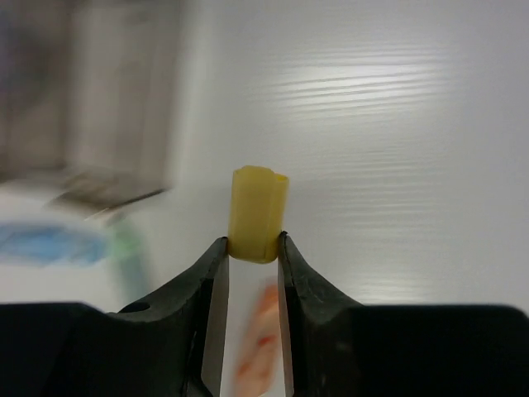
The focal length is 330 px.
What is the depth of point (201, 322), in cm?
7.9
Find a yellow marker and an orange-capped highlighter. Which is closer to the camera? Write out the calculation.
Yellow marker: at (259, 190), depth: about 13.2 cm
Orange-capped highlighter: at (258, 357), depth: about 23.1 cm
Depths: 13.2 < 23.1
Closer: yellow marker
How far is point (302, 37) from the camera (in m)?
0.198
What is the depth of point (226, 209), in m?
0.225
